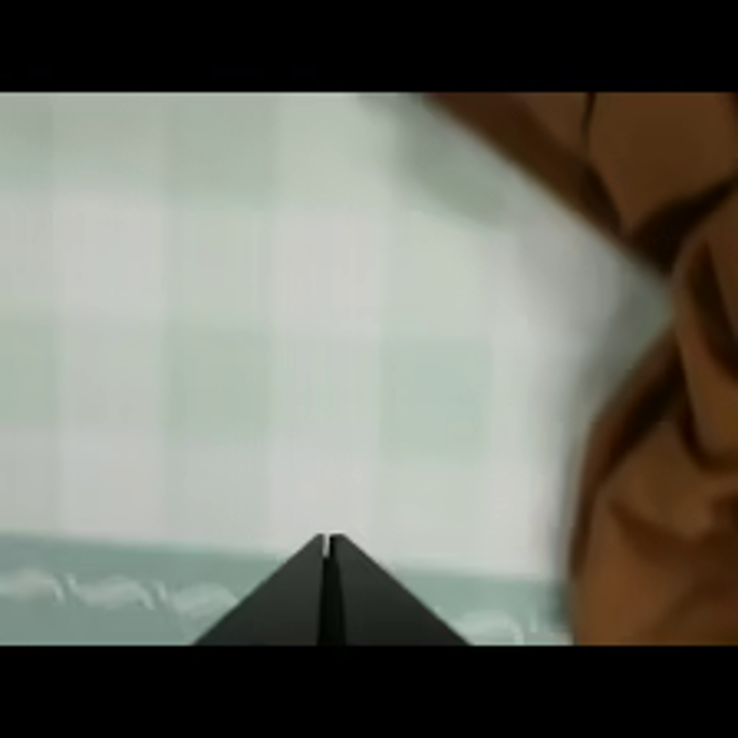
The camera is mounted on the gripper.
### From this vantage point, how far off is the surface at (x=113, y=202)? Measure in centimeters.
Maybe 27.7 cm.

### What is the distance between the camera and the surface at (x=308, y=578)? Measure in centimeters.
16.2 cm, roughly.

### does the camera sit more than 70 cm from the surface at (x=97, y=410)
Nope

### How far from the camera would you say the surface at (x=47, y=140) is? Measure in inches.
Around 10.8 in.

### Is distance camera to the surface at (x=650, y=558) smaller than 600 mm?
Yep

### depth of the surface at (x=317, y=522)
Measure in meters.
Roughly 0.288 m from the viewpoint.

